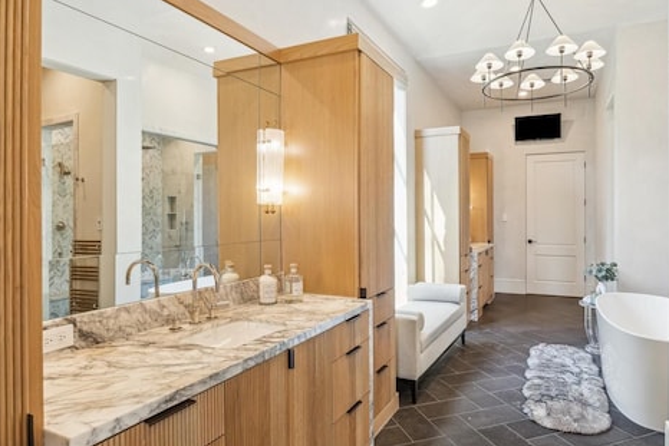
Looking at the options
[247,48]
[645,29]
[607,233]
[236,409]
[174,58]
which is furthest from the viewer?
[607,233]

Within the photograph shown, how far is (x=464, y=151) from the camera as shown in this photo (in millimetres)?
5025

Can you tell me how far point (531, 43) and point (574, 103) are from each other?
2744 millimetres

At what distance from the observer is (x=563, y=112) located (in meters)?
6.72

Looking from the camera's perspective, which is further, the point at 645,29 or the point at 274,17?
the point at 645,29

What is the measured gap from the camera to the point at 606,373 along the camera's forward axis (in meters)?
3.02

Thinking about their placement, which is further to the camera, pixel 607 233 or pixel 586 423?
pixel 607 233

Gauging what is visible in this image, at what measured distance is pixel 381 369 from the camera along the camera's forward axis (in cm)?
266

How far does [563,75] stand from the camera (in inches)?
150

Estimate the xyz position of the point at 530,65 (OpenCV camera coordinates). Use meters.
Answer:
(2.57, -2.06, 5.24)

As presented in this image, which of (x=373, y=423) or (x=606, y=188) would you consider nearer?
(x=373, y=423)

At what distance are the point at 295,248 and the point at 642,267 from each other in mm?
3823

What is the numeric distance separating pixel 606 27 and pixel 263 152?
407 cm

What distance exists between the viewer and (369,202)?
249cm

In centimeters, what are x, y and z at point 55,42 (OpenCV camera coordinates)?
(-97, -63, 150)

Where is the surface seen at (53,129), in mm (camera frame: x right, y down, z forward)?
(-985, -329, 1515)

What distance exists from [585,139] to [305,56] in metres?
5.97

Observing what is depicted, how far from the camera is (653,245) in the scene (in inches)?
161

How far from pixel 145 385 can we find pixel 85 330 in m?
0.55

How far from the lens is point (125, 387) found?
1163 millimetres

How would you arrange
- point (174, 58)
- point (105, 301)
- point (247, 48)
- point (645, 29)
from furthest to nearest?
point (645, 29) → point (247, 48) → point (174, 58) → point (105, 301)

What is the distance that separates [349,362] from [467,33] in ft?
12.6

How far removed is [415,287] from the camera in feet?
14.2
